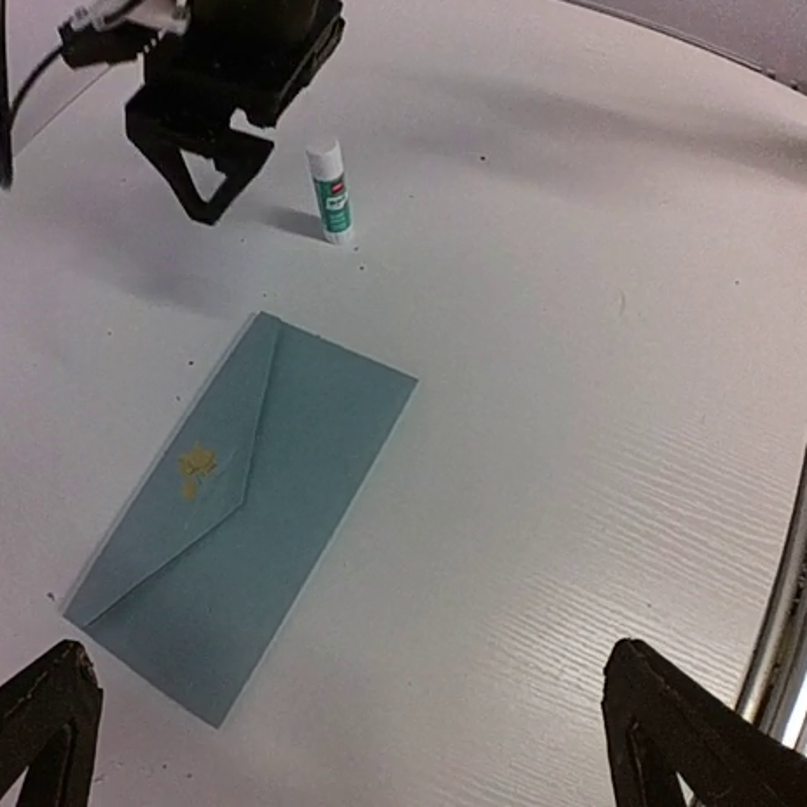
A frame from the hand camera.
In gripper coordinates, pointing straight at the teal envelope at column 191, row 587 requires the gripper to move down.
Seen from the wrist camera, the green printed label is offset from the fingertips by 1.5 centimeters left.
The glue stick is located 32.0 centimeters from the end effector's fingertips.
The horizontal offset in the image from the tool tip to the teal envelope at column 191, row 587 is 8.8 centimeters left.
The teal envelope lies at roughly 29.6 centimeters from the camera.
